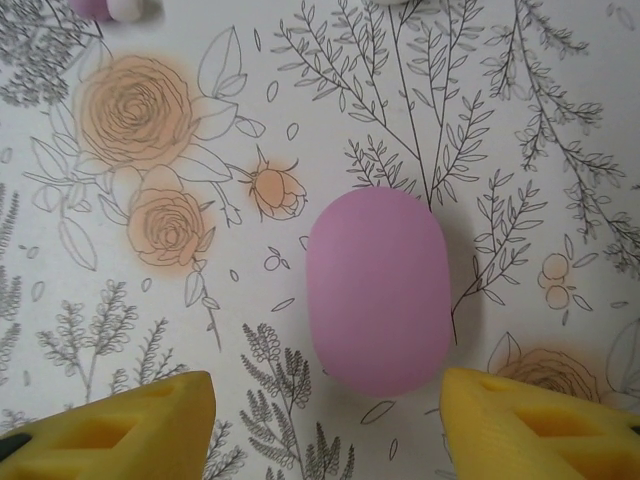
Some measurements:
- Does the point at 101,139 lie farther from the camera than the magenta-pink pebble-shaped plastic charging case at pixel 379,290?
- Yes
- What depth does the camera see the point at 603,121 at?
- Approximately 5 inches.
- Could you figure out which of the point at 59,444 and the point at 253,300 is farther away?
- The point at 253,300 is further.
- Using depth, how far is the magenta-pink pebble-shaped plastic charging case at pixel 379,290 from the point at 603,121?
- Looks like 4 inches.
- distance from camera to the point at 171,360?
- Around 5 inches.
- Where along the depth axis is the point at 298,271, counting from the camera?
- About 5 inches from the camera.
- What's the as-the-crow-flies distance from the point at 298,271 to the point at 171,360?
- Estimated: 2 inches.
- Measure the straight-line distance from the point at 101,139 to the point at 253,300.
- Around 3 inches, point to point.
